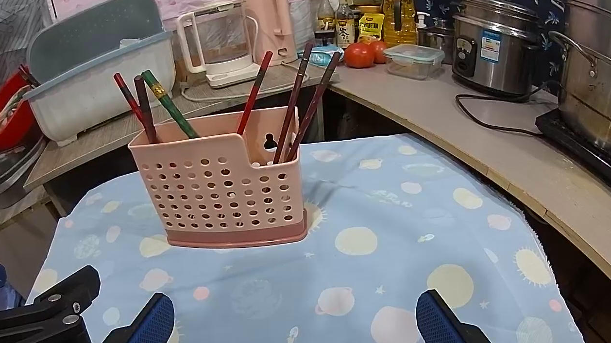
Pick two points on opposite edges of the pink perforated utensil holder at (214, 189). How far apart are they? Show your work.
Real span ~ 16.1 cm
Opposite edges: (209, 115), (224, 247)
Apparent span = sqrt((224 - 209)**2 + (247 - 115)**2) = 133 px
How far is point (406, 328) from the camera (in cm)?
25.8
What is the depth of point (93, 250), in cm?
37.9
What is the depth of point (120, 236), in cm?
39.6
